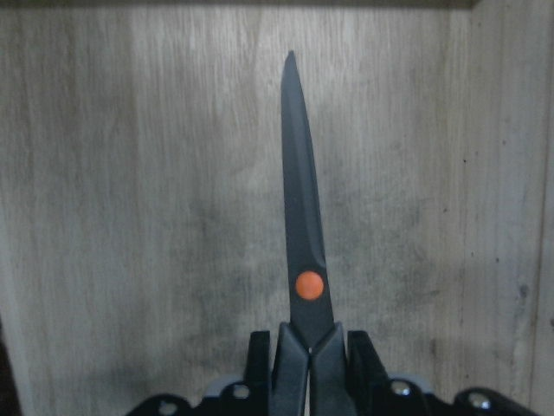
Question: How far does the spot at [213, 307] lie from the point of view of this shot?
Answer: About 18.4 cm

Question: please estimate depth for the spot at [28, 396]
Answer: About 17.8 cm

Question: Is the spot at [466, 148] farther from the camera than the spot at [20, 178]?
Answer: Yes

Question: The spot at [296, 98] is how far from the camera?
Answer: About 14.3 cm

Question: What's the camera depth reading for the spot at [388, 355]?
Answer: About 20.3 cm

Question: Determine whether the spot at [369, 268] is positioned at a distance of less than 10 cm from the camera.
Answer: No

